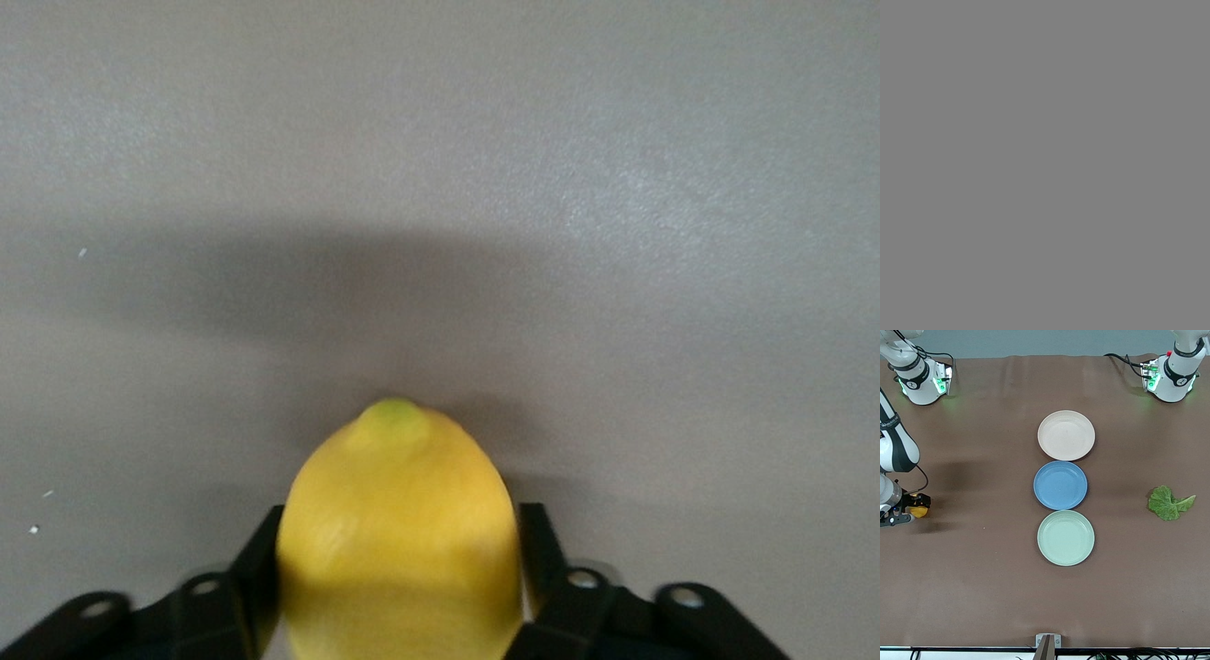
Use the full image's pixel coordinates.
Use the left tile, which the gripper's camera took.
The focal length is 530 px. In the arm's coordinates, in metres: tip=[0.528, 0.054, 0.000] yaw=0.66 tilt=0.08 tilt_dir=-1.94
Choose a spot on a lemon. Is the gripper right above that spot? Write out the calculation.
Lemon: at (399, 531)
Going straight down, the gripper lands at: (408, 525)
Gap right in the image ≈ 0.004 m
Gap up in the image ≈ 0.023 m
Image right, in the arm's axes = (cos(yaw), sin(yaw)) = (cos(0.66), sin(0.66)) = (0.790, 0.613)
Image up, in the arm's axes = (-sin(yaw), cos(yaw)) = (-0.613, 0.790)
Move = gap right × image right + gap up × image up = 0.004 × (0.790, 0.613) + 0.023 × (-0.613, 0.790) = (-0.011, 0.021) m
Goal = tip + move = (0.528, 0.054) + (-0.011, 0.021) = (0.517, 0.075) m
Distance to move = √((-0.011)² + 0.021²) = 0.024 m
Lined up (within 0.02 m)? 0.024 ≥ 0.02, so no
